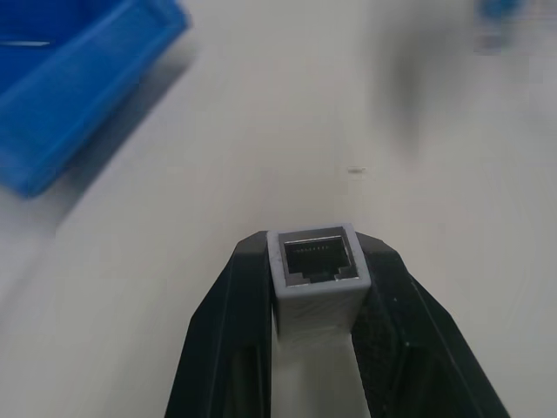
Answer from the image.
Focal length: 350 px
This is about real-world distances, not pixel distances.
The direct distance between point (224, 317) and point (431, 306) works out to 39 millimetres.
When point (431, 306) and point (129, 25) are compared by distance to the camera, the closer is point (431, 306).
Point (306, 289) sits 70 millimetres from the camera.
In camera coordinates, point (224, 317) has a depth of 63 millimetres.
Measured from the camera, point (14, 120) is 112 millimetres away.
